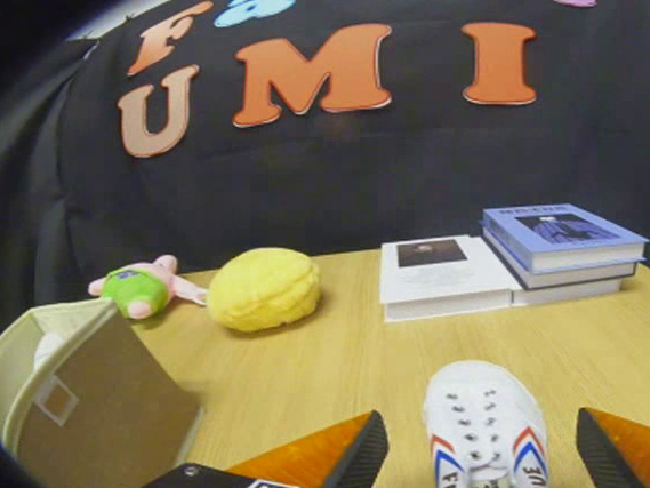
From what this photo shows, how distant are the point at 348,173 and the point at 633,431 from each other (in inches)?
32.07

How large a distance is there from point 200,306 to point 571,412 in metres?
0.60

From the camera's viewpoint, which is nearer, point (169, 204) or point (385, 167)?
point (385, 167)

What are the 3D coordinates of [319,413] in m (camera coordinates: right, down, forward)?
(-0.017, 0.176, 0.319)

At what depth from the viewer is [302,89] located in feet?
2.64

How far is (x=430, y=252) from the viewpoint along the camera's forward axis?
62.1 centimetres

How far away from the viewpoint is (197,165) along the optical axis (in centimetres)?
91.5

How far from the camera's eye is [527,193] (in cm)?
77.4

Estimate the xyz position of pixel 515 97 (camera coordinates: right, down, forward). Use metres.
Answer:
(0.387, -0.397, 0.708)

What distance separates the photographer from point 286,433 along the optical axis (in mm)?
301

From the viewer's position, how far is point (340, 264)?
2.355 ft

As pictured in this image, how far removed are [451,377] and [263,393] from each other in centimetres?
20.7

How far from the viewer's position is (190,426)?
0.33m

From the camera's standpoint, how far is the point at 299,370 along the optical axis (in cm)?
39.5

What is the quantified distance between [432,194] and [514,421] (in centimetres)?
69.7

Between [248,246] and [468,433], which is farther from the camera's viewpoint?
[248,246]

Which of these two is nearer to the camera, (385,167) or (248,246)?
(385,167)

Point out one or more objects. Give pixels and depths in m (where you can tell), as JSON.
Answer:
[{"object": "yellow bun-shaped plush", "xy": [264, 288], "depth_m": 0.467}, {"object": "beige storage box", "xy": [81, 400]}, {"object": "white book", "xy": [441, 277], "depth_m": 0.502}, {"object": "small white shoe", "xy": [487, 457], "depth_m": 0.168}]
